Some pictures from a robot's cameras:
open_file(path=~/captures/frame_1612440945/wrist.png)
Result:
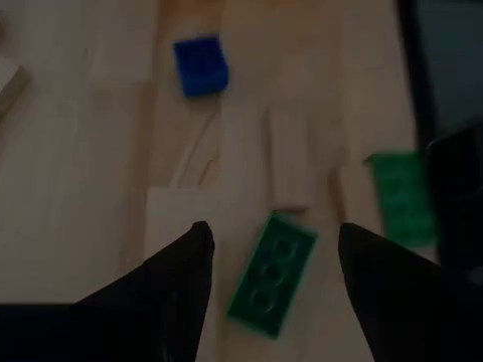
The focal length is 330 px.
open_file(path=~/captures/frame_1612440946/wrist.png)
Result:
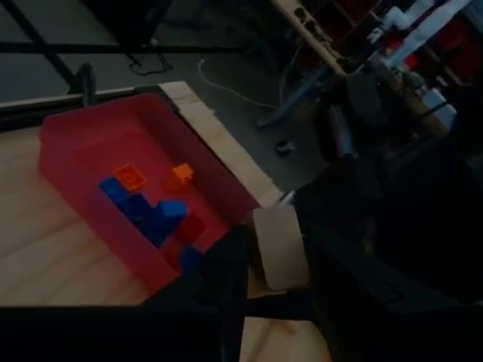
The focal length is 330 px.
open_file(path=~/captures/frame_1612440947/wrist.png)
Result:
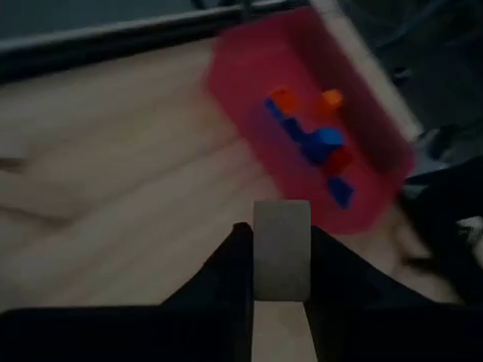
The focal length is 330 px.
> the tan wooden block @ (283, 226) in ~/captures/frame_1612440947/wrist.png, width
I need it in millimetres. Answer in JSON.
{"answer_mm": 15}
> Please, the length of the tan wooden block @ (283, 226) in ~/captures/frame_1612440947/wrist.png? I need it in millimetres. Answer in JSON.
{"answer_mm": 26}
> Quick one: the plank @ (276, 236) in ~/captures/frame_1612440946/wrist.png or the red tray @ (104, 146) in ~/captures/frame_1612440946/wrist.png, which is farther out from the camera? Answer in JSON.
{"answer": "red tray"}
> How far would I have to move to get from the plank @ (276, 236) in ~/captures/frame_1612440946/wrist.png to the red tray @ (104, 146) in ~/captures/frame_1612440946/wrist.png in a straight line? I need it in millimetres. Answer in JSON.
{"answer_mm": 407}
